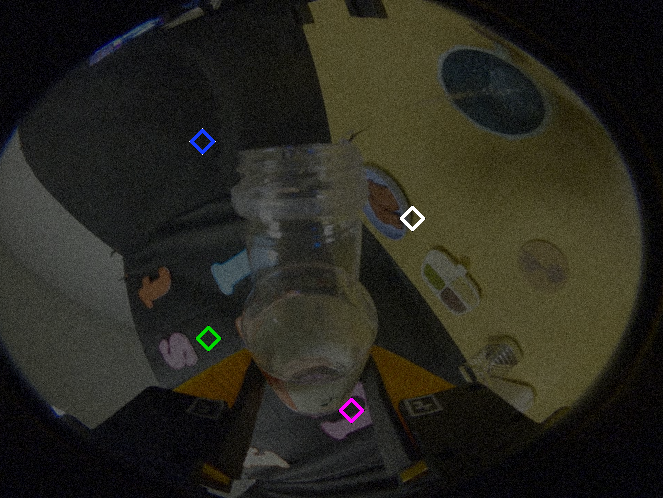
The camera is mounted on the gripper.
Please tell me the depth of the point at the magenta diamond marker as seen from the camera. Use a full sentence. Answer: Measured from the camera, the point at the magenta diamond marker is 57.9 cm away.
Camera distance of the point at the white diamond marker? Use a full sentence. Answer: The distance between the camera and the point at the white diamond marker comes out to 44.6 cm.
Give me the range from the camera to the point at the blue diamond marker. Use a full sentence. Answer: From the lens, the point at the blue diamond marker is about 66.2 cm away.
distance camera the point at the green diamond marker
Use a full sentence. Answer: The point at the green diamond marker has a depth from the camera of 76.4 cm.
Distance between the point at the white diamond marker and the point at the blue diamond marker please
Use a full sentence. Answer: In the real scene, the point at the white diamond marker and the point at the blue diamond marker are separated by 79.0 cm, point to point.
